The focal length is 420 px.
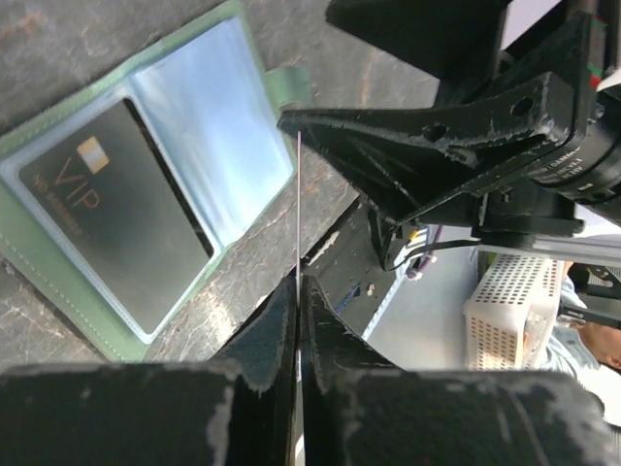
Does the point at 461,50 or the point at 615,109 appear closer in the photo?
the point at 615,109

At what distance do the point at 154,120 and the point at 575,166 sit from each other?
186mm

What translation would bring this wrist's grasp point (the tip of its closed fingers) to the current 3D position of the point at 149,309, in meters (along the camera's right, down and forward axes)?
(-0.070, 0.016, 0.042)

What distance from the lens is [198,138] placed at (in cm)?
19.6

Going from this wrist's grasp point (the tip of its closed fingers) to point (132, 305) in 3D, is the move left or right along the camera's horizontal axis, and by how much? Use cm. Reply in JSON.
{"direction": "left", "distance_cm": 7.5}

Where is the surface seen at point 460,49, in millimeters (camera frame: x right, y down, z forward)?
(82, -101, 231)

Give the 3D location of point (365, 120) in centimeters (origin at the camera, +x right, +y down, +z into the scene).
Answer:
(2.3, -4.8, 17.9)

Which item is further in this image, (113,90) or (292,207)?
(292,207)

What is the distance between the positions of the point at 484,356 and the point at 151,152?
2.376 ft

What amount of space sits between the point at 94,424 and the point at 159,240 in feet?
0.550

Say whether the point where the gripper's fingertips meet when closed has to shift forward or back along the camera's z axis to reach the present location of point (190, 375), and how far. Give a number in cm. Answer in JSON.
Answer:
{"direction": "back", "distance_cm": 11.6}

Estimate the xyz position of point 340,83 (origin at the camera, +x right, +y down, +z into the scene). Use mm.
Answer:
(22, -112, 314)

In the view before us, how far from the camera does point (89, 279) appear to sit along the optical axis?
16.6 centimetres

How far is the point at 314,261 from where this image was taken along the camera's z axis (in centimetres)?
31.1

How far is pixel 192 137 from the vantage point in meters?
0.193

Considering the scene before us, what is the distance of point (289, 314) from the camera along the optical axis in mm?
108

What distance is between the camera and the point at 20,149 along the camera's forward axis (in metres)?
0.140

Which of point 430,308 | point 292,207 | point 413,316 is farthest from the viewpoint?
point 430,308

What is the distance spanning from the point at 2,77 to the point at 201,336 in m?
0.144

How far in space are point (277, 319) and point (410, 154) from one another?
113 millimetres

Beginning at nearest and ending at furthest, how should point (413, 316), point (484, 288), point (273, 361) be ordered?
point (273, 361) < point (413, 316) < point (484, 288)

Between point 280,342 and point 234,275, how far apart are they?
0.506 feet

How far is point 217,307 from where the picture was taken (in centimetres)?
23.0

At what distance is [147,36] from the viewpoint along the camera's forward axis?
0.177 metres

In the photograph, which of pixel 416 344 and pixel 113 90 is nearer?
pixel 113 90

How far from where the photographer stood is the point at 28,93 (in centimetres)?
14.1

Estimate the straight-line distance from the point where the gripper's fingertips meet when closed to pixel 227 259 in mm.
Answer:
93
